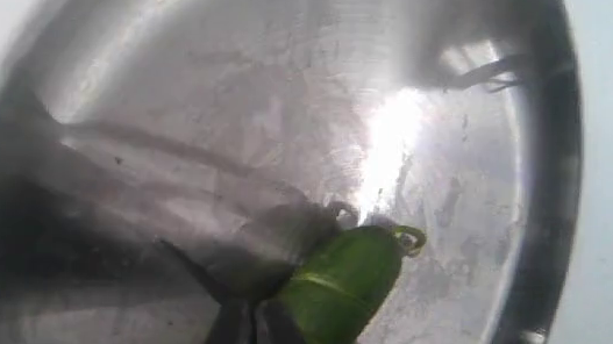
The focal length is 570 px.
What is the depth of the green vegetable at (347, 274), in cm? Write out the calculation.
Real size: about 2.5 cm
Edge pixels: (317, 250), (382, 303)
Apparent size = sqrt((382 - 317)^2 + (303 - 250)^2) = 84 px
Depth = focal length * real size / apparent size = 570 * 2.5 / 84 = 17.0 cm
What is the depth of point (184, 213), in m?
0.149
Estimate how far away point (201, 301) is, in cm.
15.7
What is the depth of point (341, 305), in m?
0.159
